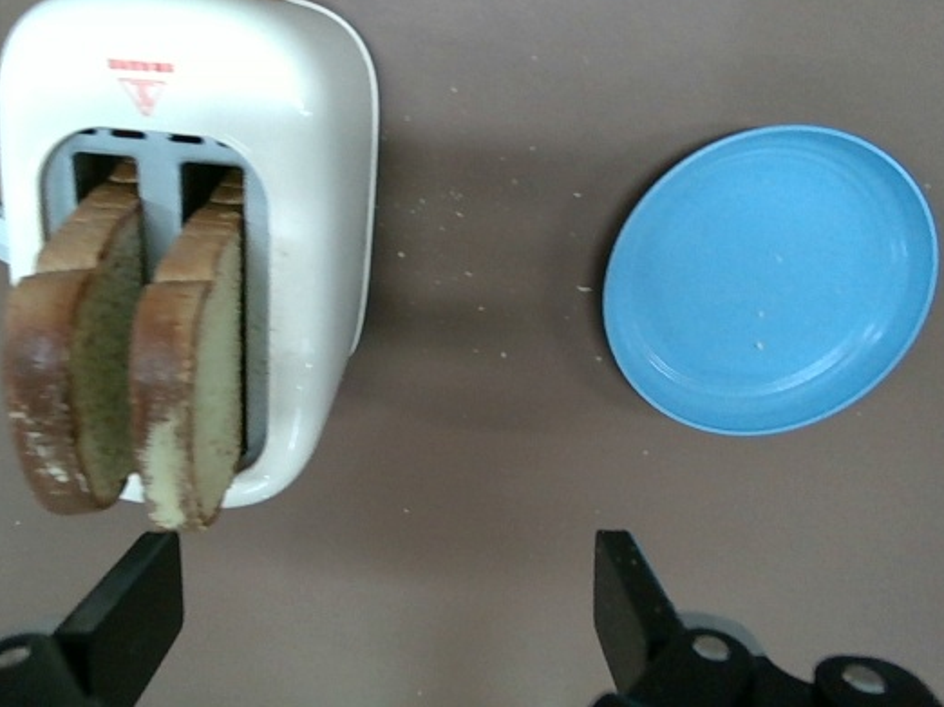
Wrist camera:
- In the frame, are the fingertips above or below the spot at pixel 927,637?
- The fingertips appear above the spot at pixel 927,637 in the frame.
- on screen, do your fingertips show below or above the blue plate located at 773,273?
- The fingertips appear below the blue plate located at 773,273 in the picture.
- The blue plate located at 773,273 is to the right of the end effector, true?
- Yes.
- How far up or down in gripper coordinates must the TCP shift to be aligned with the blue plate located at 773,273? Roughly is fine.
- It's 0.04 meters up in the gripper's frame.
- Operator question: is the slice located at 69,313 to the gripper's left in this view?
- Yes.
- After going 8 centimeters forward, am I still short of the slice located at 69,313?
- No.
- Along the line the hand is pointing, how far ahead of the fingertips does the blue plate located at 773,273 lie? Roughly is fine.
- 0.28 meters ahead.
